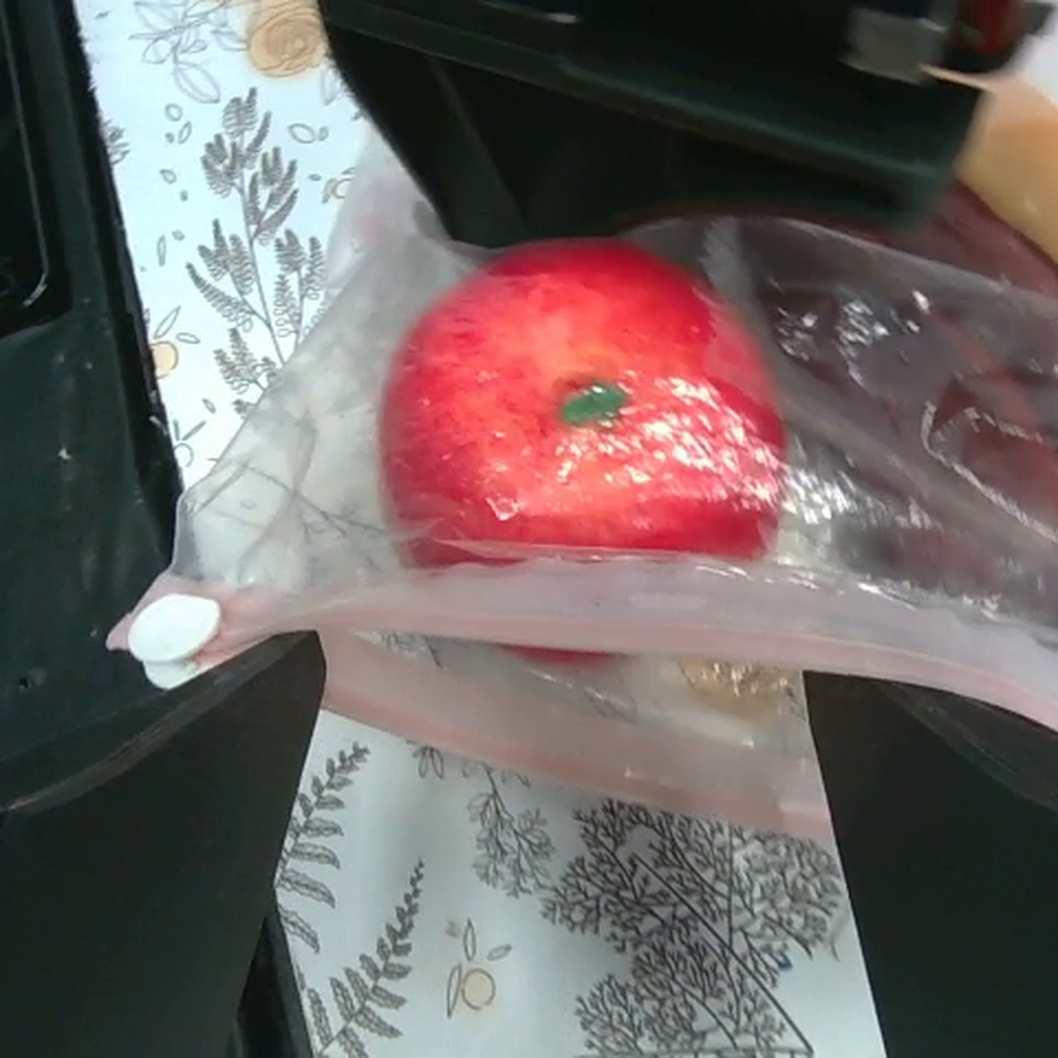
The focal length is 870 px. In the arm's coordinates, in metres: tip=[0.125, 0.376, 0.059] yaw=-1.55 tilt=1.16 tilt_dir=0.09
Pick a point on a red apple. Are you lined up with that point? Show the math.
Red apple: pixel (578, 397)
Spot straight below the gripper: (559, 650)
Gap right in the image ≈ 0.005 m
Gap up in the image ≈ 0.040 m
Image right, in the arm's axes = (cos(yaw), sin(yaw)) = (cos(-1.55), sin(-1.55)) = (0.021, -1.000)
Image up, in the arm's axes = (-sin(yaw), cos(yaw)) = (1.000, 0.021)
Move = gap right × image right + gap up × image up = 0.005 × (0.021, -1.000) + 0.040 × (1.000, 0.021) = (0.040, -0.004) m
Target = tip + move = (0.125, 0.376) + (0.040, -0.004) = (0.165, 0.372) m
Length of the move = √(0.040² + (-0.004)²) = 0.040 m
Lined up (within 0.02 m)? 0.040 ≥ 0.02, so no
